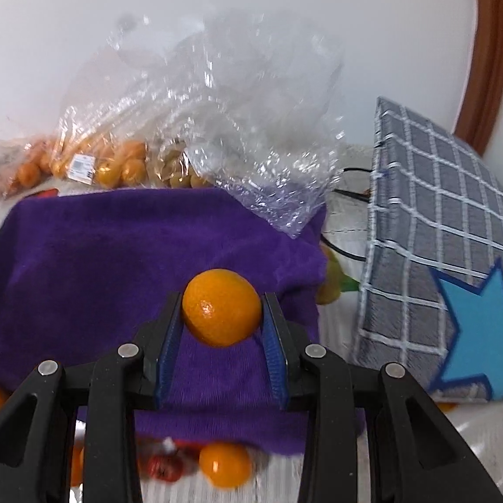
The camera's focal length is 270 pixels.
| the oval orange fruit near (222, 309) width | 0.032 meters |
| sensor-to-oval orange fruit near (222, 309) distance | 0.102 meters |
| range to the grey checked cushion near (439, 211) | 0.211 meters |
| d(the grey checked cushion near (439, 211), the oval orange fruit near (222, 309)) | 0.254 meters |
